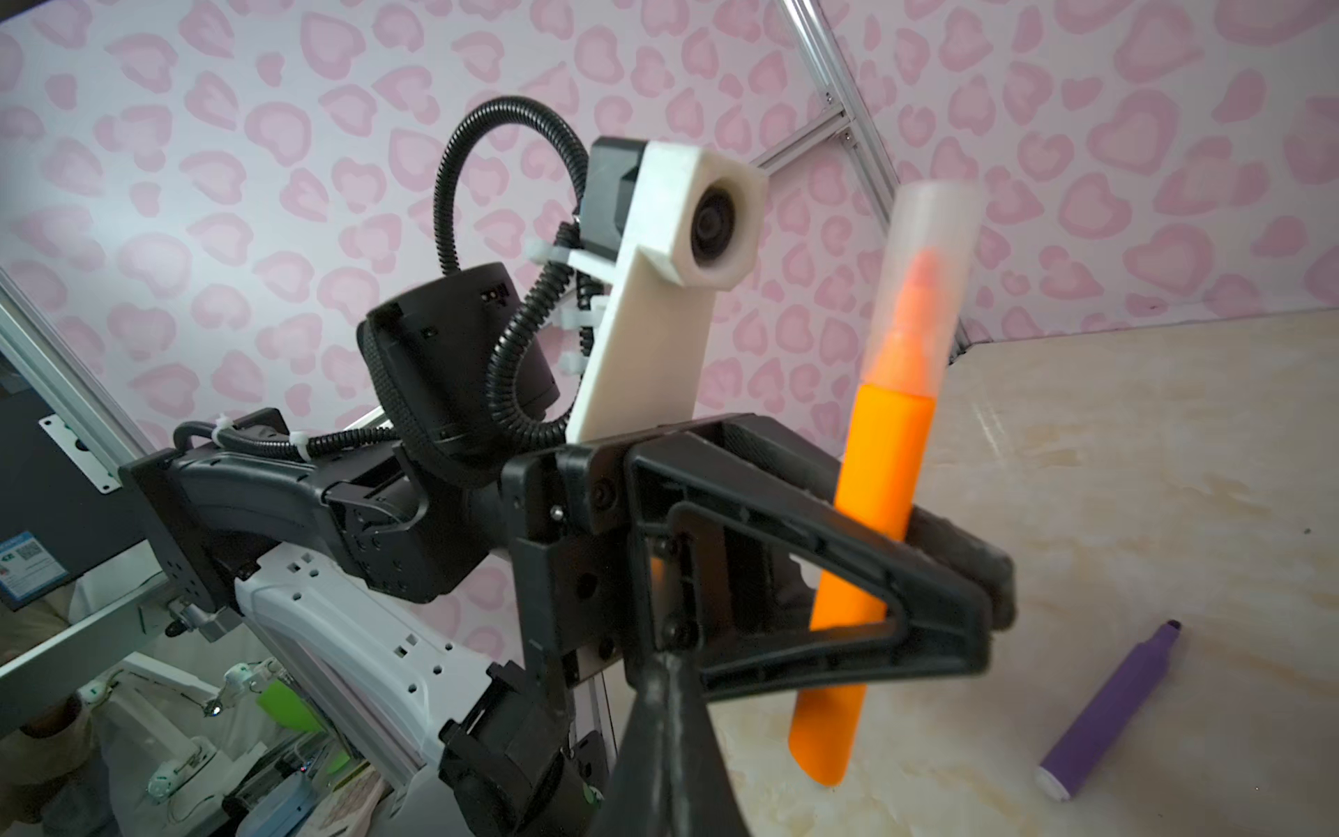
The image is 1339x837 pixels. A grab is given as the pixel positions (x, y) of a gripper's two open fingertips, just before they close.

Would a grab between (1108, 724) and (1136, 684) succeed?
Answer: No

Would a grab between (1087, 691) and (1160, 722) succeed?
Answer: Yes

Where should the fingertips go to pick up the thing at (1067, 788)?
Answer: [[1082, 689], [1161, 729]]

